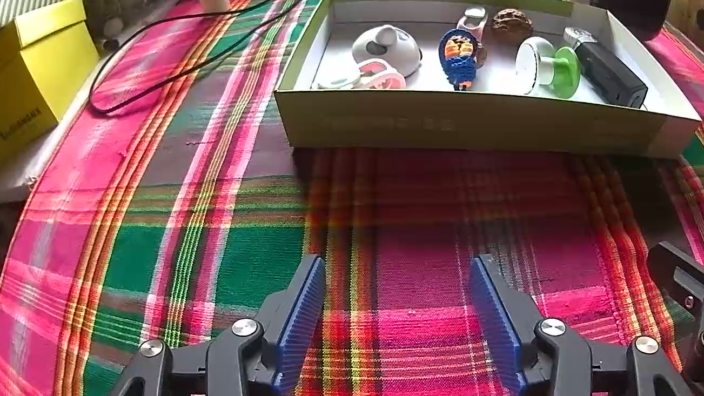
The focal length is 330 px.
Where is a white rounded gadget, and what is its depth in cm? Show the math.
Location: (390, 44)
Endpoints: (357, 38), (421, 58)
Size in pixels = √((421 - 357)² + (58 - 38)²) = 67 px
Actual size ≈ 4.1 cm
Depth = focal length · actual size / size in pixels = 330 · 4.1 / 67 = 20.2 cm
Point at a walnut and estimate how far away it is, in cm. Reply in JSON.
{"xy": [510, 26], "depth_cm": 21.3}
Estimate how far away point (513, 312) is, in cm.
8.0
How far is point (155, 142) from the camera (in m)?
0.17
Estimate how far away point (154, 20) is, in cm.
33.8
